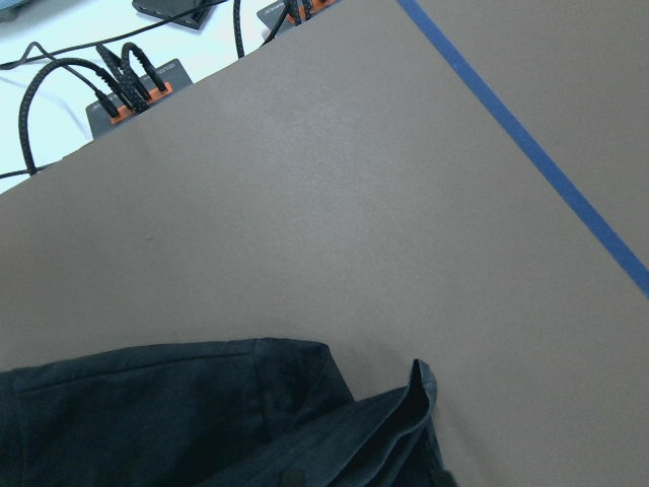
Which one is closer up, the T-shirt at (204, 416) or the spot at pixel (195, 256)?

T-shirt at (204, 416)

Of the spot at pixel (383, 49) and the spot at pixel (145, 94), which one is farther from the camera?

spot at pixel (145, 94)

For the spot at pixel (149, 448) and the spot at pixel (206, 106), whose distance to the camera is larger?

spot at pixel (206, 106)

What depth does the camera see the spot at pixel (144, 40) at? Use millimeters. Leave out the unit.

438

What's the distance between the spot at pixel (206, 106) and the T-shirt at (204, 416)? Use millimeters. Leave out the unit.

186

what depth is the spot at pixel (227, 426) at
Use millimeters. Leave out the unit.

230

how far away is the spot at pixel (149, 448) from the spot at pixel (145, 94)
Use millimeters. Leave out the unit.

269

